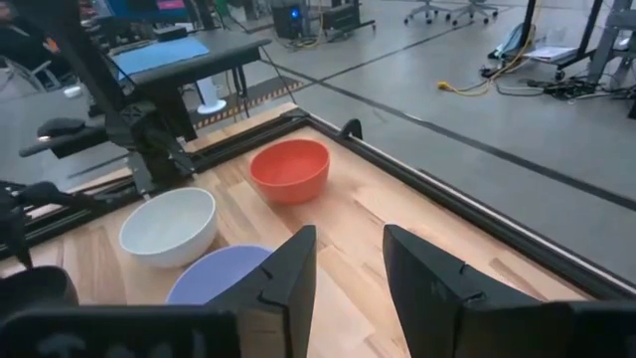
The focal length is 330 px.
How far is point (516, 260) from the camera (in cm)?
43.8
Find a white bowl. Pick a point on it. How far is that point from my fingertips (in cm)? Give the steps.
Where the fingertips would meet: pixel (350, 235), depth: about 10.9 cm
White bowl: pixel (169, 229), depth: about 56.4 cm
Forward = object depth - fingertip depth = 56.4 - 10.9 = 45.5 cm
Right of the fingertips: about -27.3 cm
Down from the fingertips: about 6.7 cm
Total distance = sqrt(forward^2 + right^2 + down^2) = sqrt(45.5^2 + (-27.3)^2 + 6.7^2) = 53.5 cm
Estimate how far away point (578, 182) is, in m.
1.716
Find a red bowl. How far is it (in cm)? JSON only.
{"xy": [290, 165], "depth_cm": 66.2}
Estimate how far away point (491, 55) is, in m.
3.262
